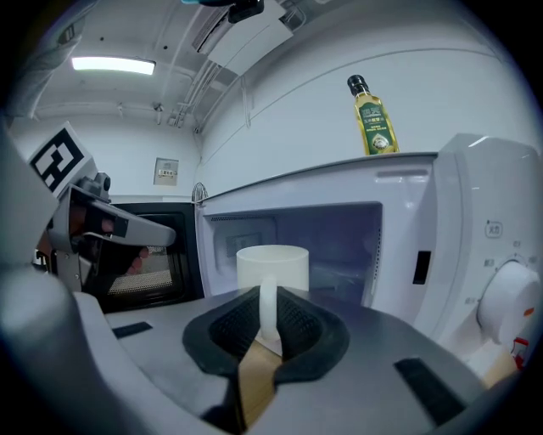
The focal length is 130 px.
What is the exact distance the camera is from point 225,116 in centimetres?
163.9

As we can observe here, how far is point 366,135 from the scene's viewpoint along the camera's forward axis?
0.435ft

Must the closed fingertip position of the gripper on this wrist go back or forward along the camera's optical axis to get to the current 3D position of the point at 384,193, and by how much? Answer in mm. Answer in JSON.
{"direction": "back", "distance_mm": 40}

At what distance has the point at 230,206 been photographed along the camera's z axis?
0.175 m

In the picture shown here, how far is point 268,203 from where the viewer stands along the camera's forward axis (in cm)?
13.0

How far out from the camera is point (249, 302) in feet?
0.281

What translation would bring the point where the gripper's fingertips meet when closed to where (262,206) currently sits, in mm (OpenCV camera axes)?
(-2, -68, 29)

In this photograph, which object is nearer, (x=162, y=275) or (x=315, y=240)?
(x=162, y=275)

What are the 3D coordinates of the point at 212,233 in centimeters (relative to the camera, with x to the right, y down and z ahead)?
(-12.5, 2.6, 25.9)

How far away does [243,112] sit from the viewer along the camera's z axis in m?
1.302

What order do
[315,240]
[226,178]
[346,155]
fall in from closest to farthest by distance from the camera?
1. [315,240]
2. [346,155]
3. [226,178]

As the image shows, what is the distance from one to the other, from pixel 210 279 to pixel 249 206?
20.8cm

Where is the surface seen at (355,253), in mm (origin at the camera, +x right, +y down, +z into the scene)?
(221, 84, 294)

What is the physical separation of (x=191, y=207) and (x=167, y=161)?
2.831 meters

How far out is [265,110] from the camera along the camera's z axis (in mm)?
1062

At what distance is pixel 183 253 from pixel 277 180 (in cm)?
23.5

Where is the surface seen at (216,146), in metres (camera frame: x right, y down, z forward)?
(-0.880, -1.207, 1.811)

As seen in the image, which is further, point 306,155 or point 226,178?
point 226,178

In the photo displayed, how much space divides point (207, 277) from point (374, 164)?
0.318m

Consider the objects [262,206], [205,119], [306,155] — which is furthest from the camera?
[205,119]

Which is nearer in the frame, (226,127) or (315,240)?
(315,240)

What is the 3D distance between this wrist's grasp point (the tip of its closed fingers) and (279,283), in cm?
1.5

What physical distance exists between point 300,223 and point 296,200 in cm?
30.0

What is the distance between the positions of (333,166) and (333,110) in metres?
0.957

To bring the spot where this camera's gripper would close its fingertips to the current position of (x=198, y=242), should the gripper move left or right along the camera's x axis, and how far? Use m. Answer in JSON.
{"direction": "left", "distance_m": 0.143}

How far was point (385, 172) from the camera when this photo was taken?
0.065m

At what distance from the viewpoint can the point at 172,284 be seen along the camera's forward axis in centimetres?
21.3
